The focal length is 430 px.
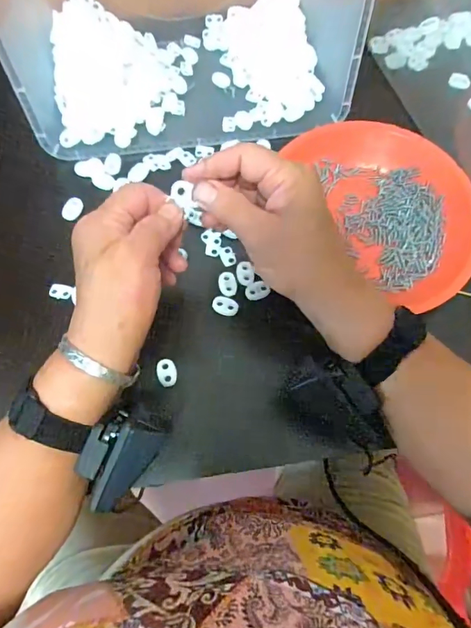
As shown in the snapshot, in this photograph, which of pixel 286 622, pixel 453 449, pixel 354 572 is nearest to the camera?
pixel 286 622

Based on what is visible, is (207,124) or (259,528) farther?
(207,124)

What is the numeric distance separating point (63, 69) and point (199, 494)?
0.659 metres

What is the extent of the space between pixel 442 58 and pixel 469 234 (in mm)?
226

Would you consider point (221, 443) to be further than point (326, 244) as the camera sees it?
Yes

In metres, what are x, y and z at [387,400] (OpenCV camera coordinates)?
(0.119, 0.067, 0.331)

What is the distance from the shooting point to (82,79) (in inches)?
16.56

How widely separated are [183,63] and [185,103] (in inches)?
2.17

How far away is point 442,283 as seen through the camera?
361 mm

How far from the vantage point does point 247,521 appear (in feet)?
1.128

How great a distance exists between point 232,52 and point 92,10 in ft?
0.478

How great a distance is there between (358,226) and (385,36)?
239mm

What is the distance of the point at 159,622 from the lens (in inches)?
8.95

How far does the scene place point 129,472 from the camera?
0.279 m

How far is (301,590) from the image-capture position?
0.233m

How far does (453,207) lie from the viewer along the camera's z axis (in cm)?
38.4

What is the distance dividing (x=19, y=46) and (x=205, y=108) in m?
0.174

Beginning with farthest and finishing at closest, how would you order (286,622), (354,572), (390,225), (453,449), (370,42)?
1. (370,42)
2. (390,225)
3. (453,449)
4. (354,572)
5. (286,622)

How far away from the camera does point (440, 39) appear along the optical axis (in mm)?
466

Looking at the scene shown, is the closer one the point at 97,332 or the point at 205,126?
the point at 97,332

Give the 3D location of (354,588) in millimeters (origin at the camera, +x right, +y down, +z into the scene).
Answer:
(65, 150, 233)

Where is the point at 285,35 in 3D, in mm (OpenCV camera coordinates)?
(53, -292, 446)

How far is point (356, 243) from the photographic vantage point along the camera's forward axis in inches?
15.37
